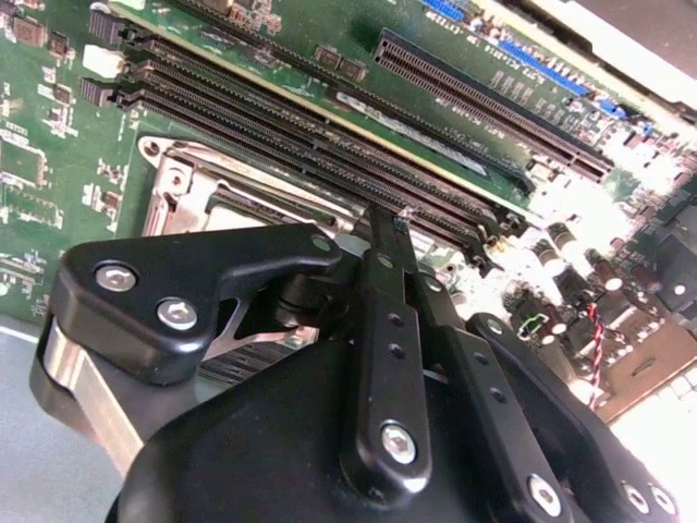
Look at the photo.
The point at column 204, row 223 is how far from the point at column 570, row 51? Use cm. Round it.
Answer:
14 cm.
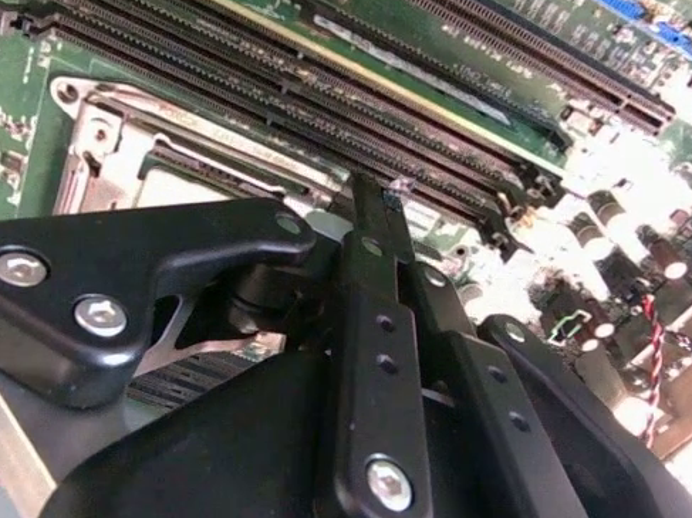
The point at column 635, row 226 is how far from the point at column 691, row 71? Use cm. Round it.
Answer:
5 cm.
